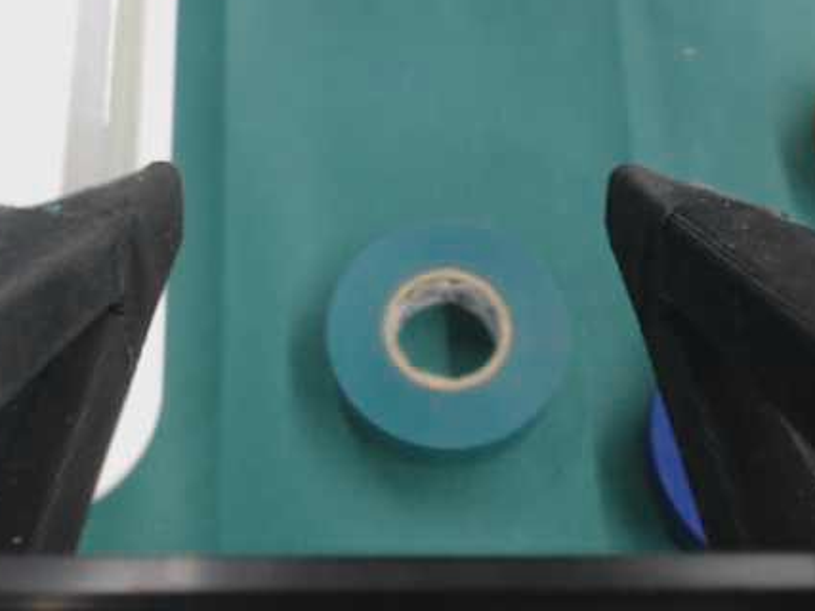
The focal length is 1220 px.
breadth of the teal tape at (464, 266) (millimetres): 70
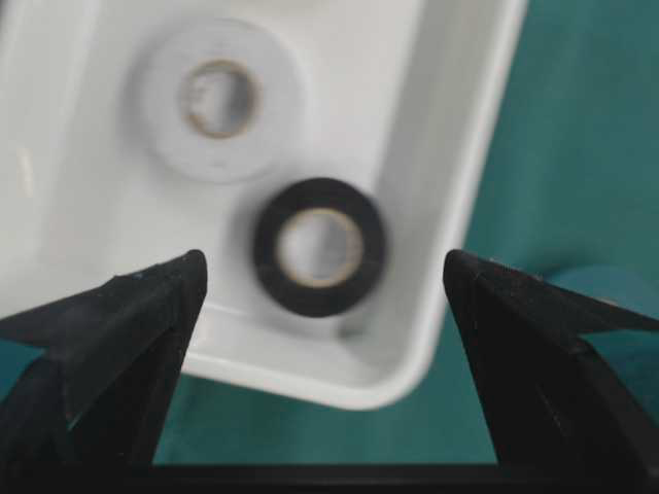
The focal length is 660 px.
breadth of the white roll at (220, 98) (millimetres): 73
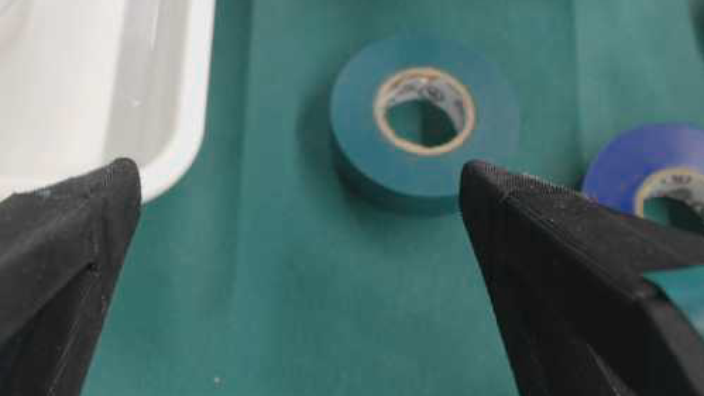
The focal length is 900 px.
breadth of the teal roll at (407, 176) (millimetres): 69
